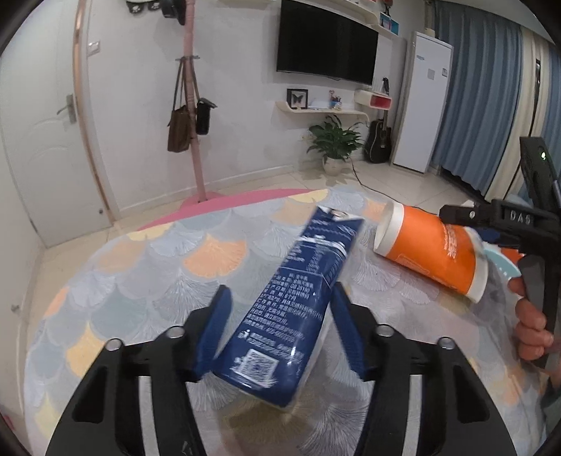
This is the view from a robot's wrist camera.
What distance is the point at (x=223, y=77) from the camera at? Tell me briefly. Roughly 1.20 m.
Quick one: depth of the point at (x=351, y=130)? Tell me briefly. The point at (x=351, y=130) sits about 2.03 m away.
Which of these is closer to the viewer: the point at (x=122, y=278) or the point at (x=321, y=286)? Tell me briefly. The nearer one is the point at (x=321, y=286).
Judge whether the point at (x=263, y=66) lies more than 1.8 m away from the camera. no
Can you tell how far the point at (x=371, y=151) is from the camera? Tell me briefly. It's 2.22 m away.
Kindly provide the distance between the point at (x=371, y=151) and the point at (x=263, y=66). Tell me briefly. ~1.50 m
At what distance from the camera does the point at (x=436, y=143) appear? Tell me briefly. The camera is 2.10 m from the point at (x=436, y=143).
